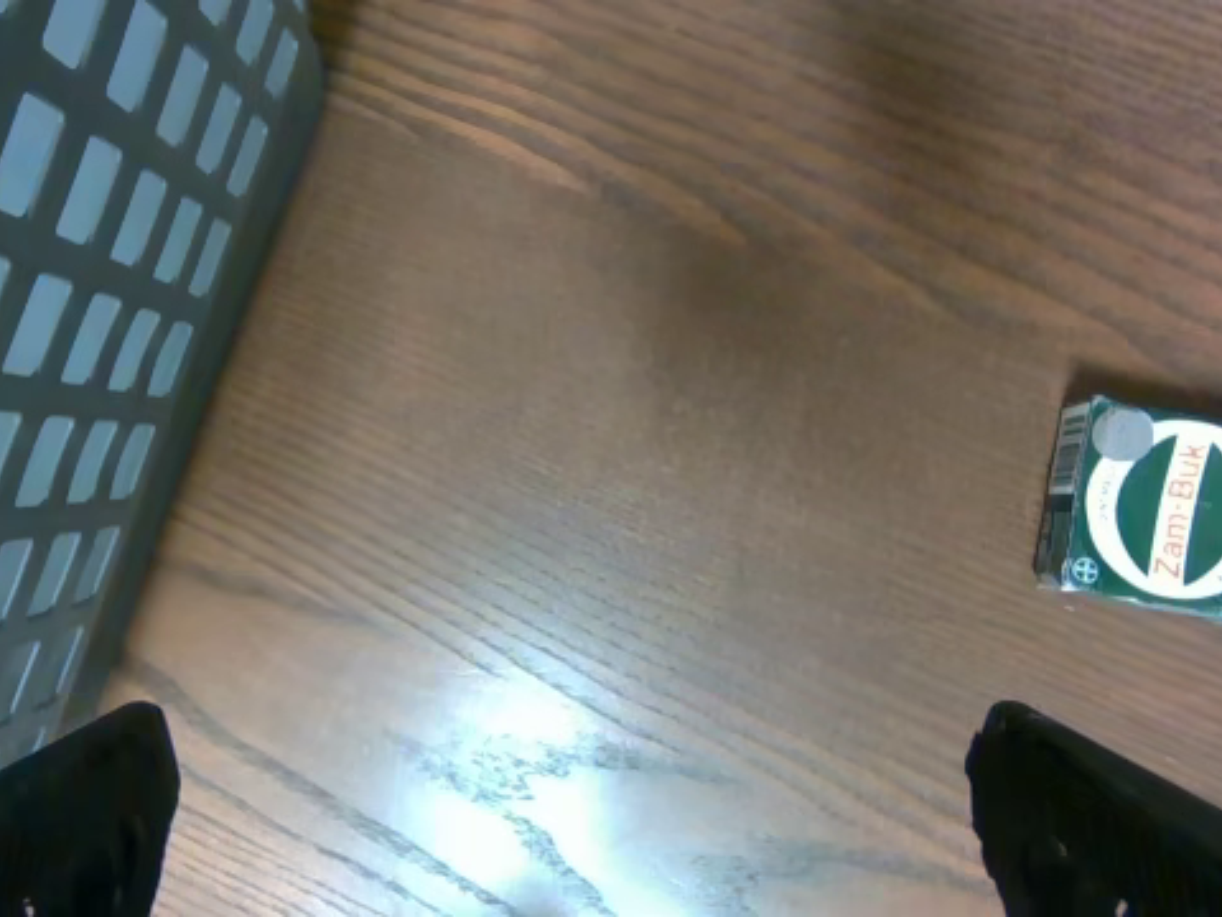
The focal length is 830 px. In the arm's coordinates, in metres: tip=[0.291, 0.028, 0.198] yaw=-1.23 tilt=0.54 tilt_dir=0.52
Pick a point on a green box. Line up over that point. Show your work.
Green box: at (1172, 482)
Spot straight below the gripper: (620, 599)
Error right in the picture: about 0.174 m
Error up in the picture: about 0.042 m
Picture right, in the arm's axes = (cos(yaw), sin(yaw)) = (cos(-1.23), sin(-1.23)) = (0.334, -0.942)
Picture up, in the arm's axes = (-sin(yaw), cos(yaw)) = (0.942, 0.334)
Move = error right * picture right + error up * picture up = 0.174 * (0.334, -0.942) + 0.042 * (0.942, 0.334) = (0.098, -0.150) m
Target = tip + move = (0.291, 0.028) + (0.098, -0.150) = (0.389, -0.122) m
Length of the move = sqrt(0.098^2 + (-0.150)^2) = 0.179 m
Lined up before the move (within 0.02 m)? 0.179 >= 0.02, so no
